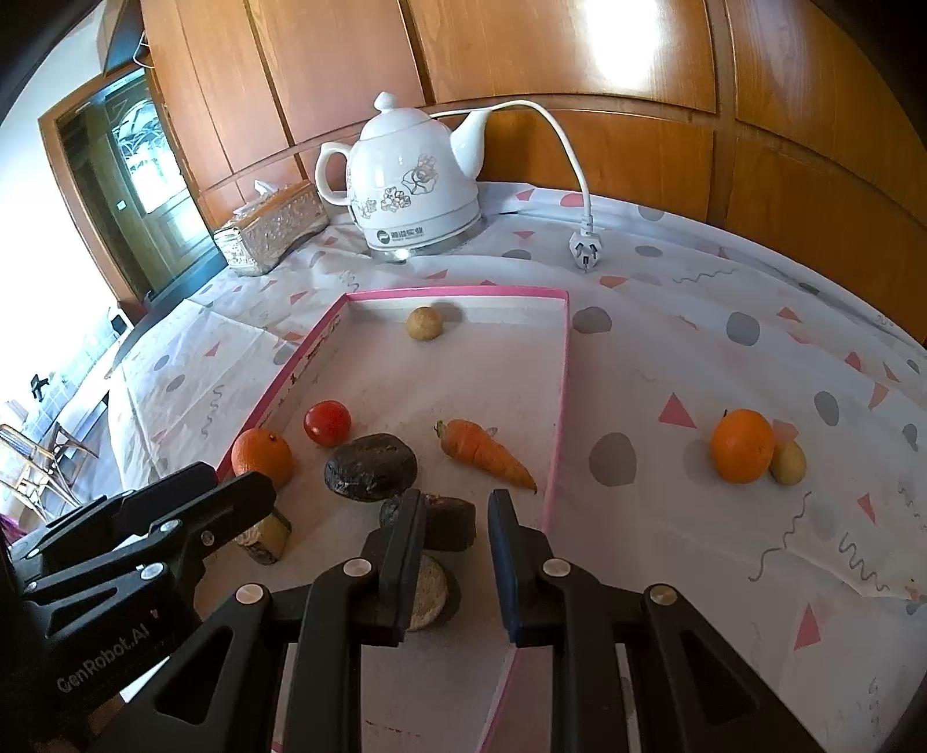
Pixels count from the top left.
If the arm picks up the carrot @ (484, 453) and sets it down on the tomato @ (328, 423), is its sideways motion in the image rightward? No
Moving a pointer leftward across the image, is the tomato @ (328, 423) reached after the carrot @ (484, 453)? Yes
